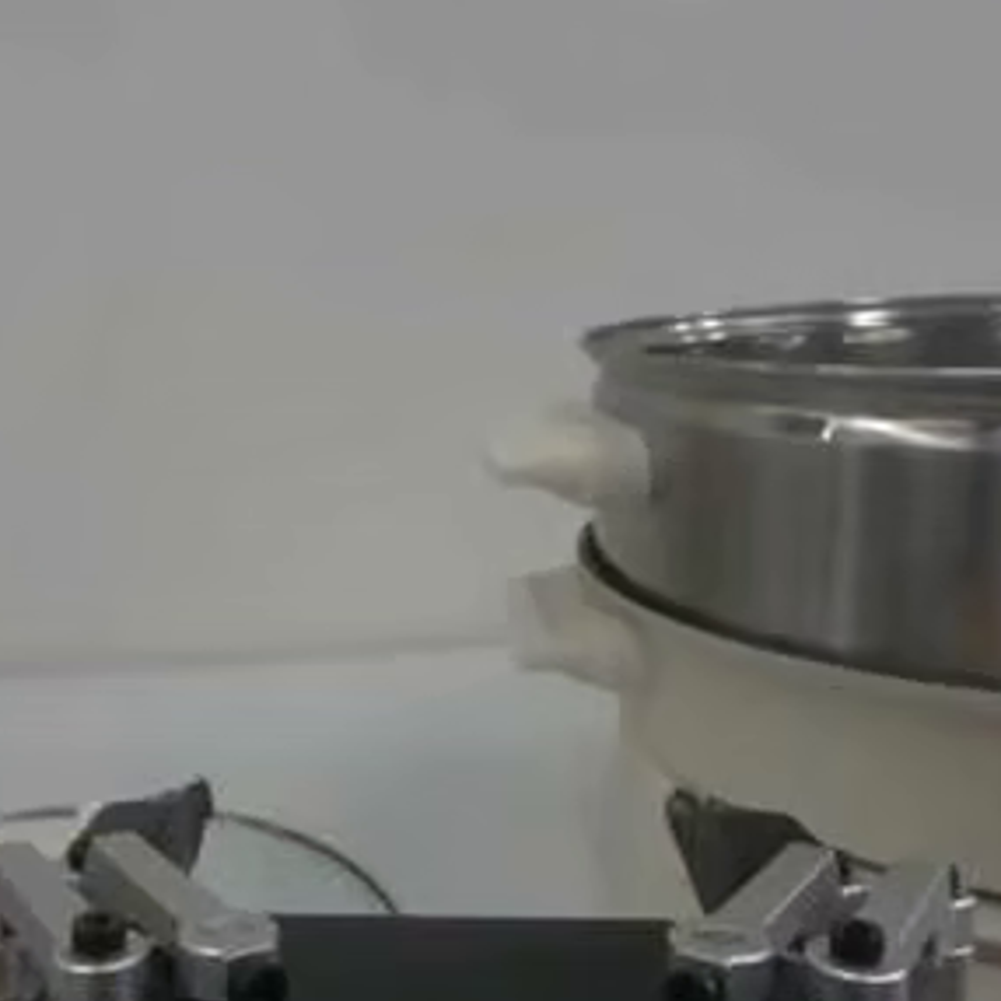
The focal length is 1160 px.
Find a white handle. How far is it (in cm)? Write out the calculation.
Pixel: (579, 456)
Endpoints: (488, 456), (649, 456)
Span in the image = 649 − 488 = 161 px
Physical span ≈ 4.8 cm
Depth = focal length × physical span ÷ span in the image = 1160 × 4.8 ÷ 161 = 34.6 cm
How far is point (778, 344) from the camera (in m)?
0.501
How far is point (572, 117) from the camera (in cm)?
65.4
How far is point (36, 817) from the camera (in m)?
0.562
